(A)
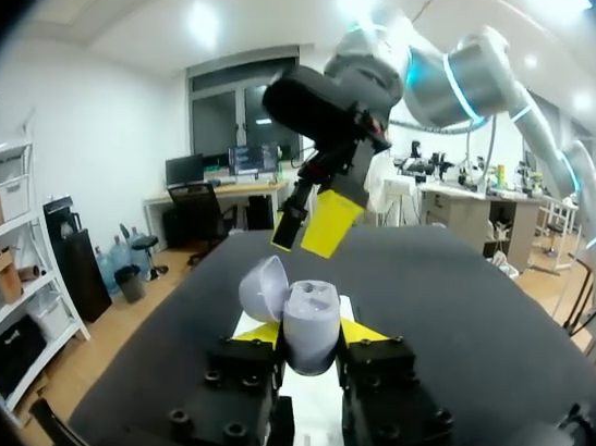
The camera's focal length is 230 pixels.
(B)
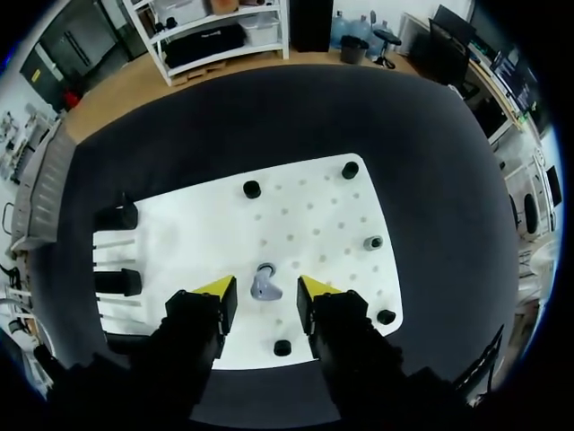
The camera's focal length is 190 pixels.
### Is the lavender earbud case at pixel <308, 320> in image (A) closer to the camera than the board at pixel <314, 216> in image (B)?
Yes.

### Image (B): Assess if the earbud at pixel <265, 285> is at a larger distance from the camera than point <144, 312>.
No.

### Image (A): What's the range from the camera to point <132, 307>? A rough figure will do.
1437 mm.

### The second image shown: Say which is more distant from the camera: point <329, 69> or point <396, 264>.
Point <329, 69>.

